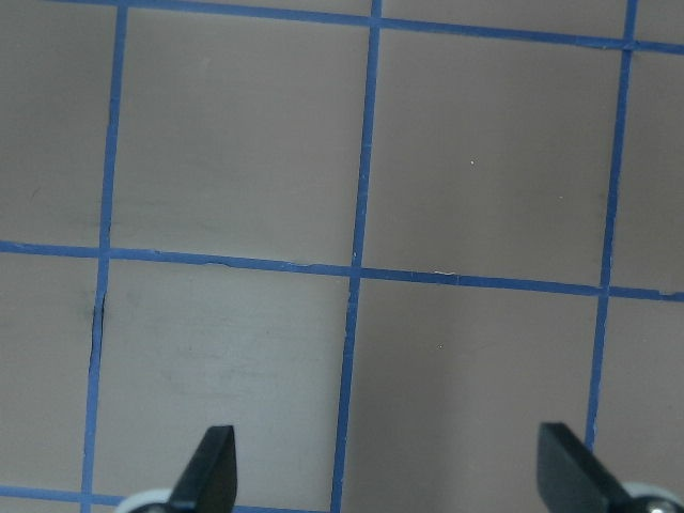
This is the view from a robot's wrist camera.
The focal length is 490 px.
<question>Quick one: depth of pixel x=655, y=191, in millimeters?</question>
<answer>About 475 mm.</answer>
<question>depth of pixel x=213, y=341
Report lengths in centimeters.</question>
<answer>About 47.4 cm.</answer>
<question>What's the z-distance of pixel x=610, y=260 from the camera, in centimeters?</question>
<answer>About 47.6 cm.</answer>
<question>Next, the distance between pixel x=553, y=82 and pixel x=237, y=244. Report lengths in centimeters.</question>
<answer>About 33.9 cm.</answer>
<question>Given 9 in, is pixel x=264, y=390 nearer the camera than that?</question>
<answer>No.</answer>
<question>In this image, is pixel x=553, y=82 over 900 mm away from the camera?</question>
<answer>No.</answer>
